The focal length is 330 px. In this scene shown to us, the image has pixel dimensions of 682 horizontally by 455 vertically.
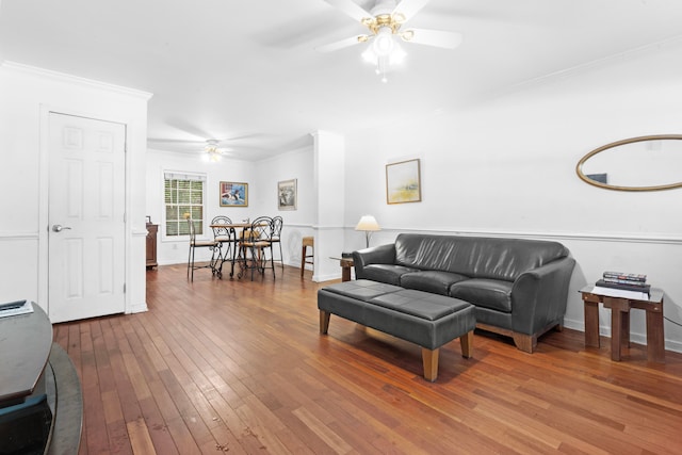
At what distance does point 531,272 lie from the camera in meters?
2.63

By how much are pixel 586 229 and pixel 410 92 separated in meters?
2.29

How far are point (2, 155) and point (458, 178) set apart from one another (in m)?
4.71

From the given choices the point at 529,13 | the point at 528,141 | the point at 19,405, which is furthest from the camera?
the point at 528,141

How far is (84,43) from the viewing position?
8.85 ft

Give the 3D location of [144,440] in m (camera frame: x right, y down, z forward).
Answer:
(-0.95, 1.04, 1.61)

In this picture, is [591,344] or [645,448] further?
[591,344]

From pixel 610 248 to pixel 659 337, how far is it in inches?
32.7

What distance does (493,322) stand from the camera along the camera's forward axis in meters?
2.86

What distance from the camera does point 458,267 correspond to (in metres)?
3.70

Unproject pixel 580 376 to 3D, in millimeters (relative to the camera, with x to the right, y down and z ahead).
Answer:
(1634, 1019, 2258)

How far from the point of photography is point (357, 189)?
220 inches

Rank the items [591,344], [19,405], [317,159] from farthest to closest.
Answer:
1. [317,159]
2. [591,344]
3. [19,405]

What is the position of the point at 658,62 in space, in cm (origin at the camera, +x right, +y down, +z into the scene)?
(264, -138, 275)

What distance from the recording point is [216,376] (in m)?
2.25

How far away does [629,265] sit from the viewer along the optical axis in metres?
2.91

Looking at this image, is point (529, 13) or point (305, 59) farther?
point (305, 59)

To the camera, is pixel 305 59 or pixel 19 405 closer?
pixel 19 405

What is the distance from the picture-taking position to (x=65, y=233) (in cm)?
331

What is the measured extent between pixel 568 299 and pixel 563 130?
1671 mm

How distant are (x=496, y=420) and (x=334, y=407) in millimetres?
876

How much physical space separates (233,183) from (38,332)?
6965 millimetres

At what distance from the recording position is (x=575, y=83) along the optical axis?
10.4ft
